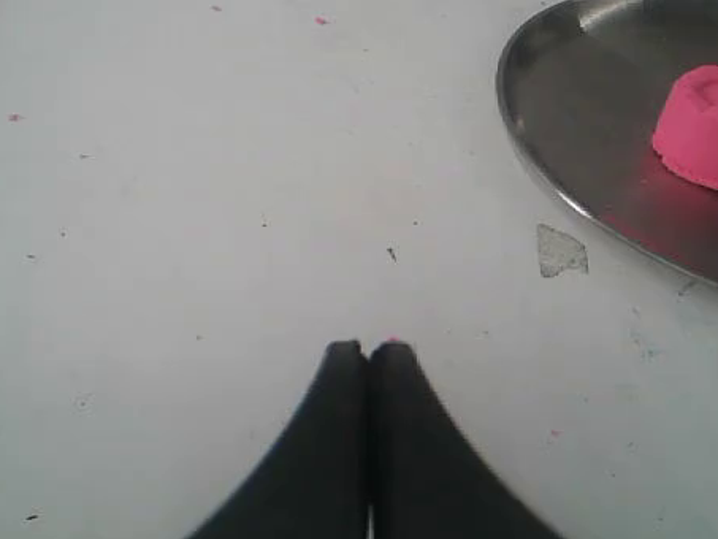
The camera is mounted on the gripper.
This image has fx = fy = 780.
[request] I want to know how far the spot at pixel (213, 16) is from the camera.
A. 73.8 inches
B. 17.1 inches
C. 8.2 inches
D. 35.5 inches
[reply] B. 17.1 inches
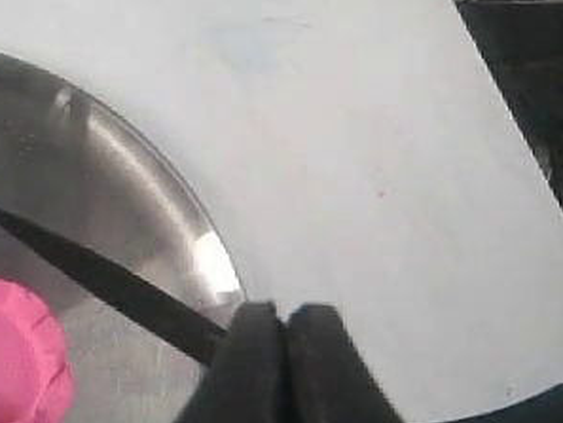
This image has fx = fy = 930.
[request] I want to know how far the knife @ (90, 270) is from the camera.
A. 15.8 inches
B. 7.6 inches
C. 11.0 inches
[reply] A. 15.8 inches
